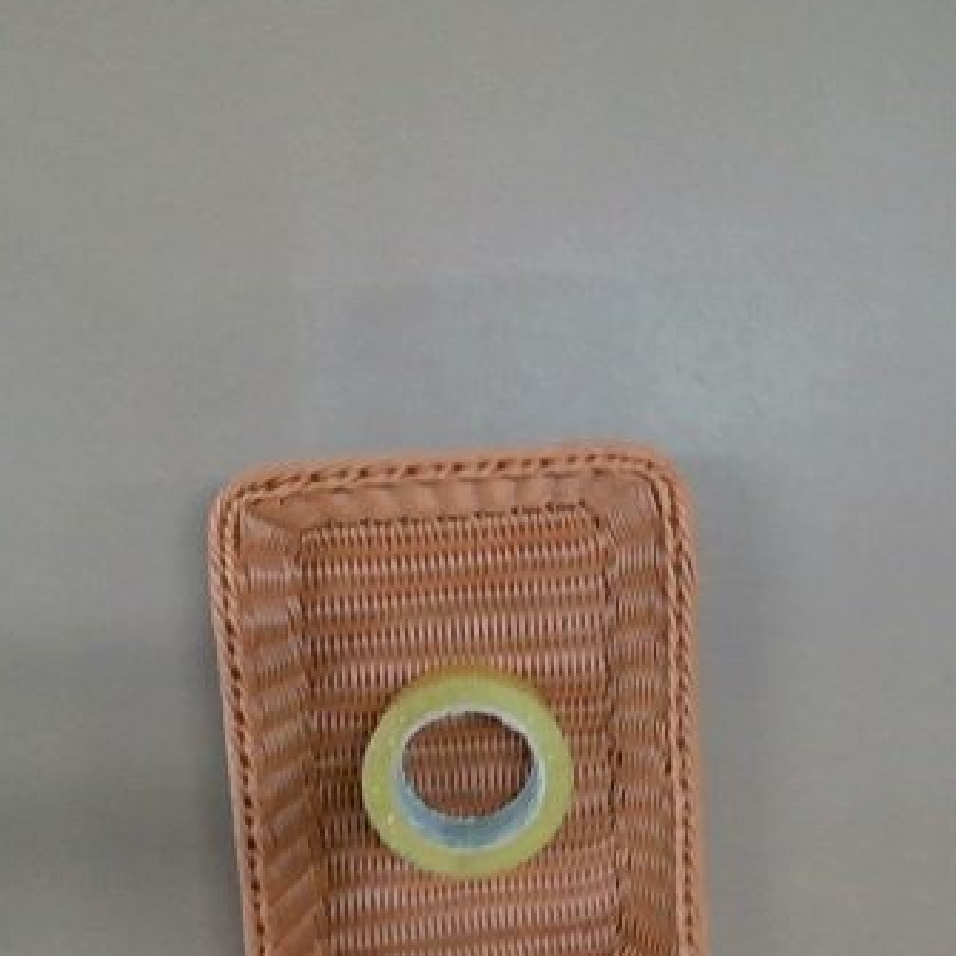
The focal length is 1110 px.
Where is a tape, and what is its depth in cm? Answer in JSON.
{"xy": [449, 843], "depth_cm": 61.1}
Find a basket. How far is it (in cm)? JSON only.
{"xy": [366, 572], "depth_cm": 61.5}
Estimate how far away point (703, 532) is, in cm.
62.1
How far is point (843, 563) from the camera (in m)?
0.627
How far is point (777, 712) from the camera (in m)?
0.638
